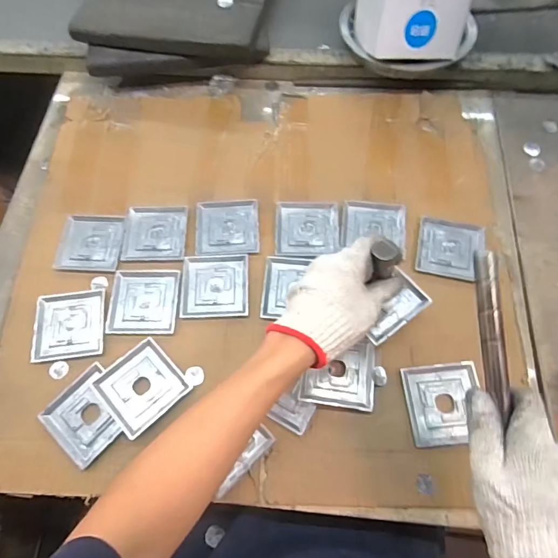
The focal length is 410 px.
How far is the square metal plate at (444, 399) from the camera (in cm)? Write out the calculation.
Edges: (439, 364), (439, 447)
Actual size ≈ 9.9 cm
Size in the image = 447 − 364 = 83 px
Depth = focal length × actual size ÷ size in the image = 410 × 9.9 ÷ 83 = 48.9 cm
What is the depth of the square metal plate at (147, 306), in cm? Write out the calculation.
Edges: (109, 302), (178, 302)
Actual size ≈ 9.4 cm
Size in the image = 178 − 109 = 69 px
Depth = focal length × actual size ÷ size in the image = 410 × 9.4 ÷ 69 = 55.9 cm
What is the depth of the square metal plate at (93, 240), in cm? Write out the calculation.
Edges: (58, 244), (122, 243)
Actual size ≈ 9.2 cm
Size in the image = √((122 − 58)² + (244 − 243)²) = 64 px
Depth = focal length × actual size ÷ size in the image = 410 × 9.2 ÷ 64 = 58.9 cm
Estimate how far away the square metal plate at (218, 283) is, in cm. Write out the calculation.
Edges: (181, 287), (248, 287)
Actual size ≈ 9.3 cm
Size in the image = 248 − 181 = 67 px
Depth = focal length × actual size ÷ size in the image = 410 × 9.3 ÷ 67 = 56.9 cm
